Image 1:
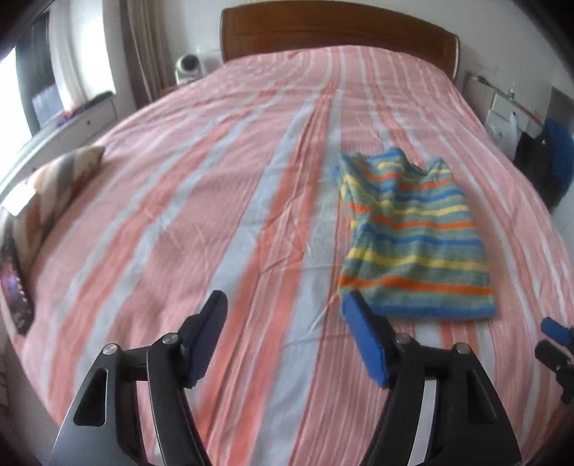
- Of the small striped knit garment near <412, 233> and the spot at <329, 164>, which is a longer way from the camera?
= spot at <329, 164>
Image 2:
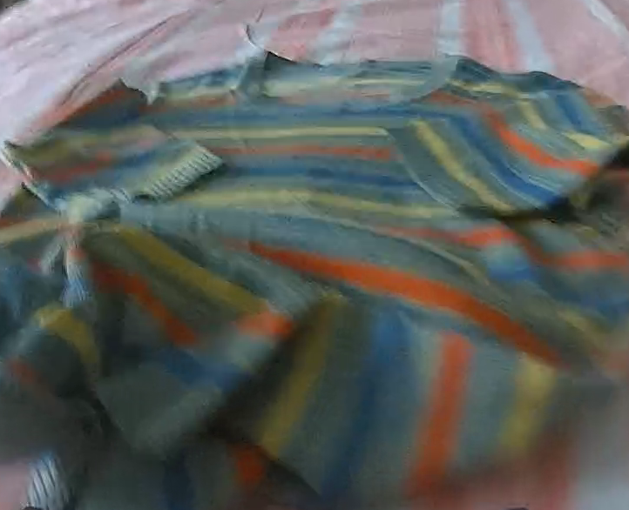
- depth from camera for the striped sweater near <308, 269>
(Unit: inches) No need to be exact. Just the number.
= 9
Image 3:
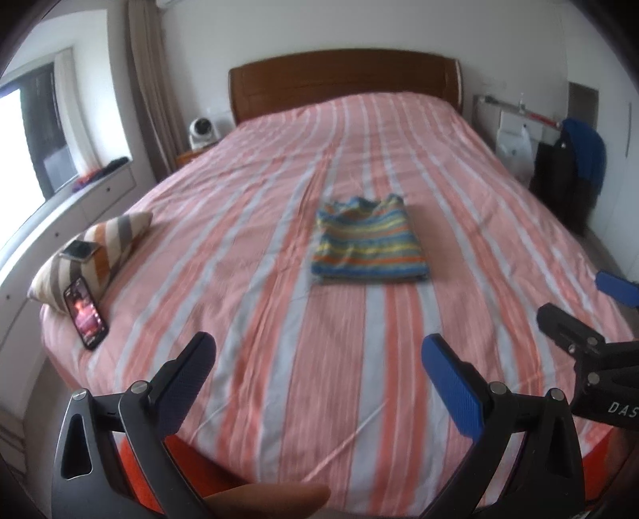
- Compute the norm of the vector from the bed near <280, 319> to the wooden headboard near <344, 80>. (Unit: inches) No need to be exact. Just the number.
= 73
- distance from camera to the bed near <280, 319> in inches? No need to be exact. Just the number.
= 13
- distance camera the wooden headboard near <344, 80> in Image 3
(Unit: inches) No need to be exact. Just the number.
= 58
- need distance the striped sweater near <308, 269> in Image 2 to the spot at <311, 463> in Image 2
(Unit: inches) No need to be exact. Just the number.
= 3
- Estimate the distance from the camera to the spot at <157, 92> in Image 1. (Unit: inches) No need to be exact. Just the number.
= 62
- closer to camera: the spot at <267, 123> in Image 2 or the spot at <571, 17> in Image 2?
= spot at <267, 123> in Image 2
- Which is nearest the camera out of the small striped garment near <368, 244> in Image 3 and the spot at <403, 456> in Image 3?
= spot at <403, 456> in Image 3
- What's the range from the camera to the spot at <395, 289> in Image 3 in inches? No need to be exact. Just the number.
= 14
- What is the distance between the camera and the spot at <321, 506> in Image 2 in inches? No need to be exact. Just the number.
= 6
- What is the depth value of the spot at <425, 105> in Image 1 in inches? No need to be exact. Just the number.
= 26
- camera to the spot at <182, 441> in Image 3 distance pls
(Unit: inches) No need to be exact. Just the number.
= 8
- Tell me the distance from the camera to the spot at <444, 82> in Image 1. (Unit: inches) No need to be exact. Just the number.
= 32
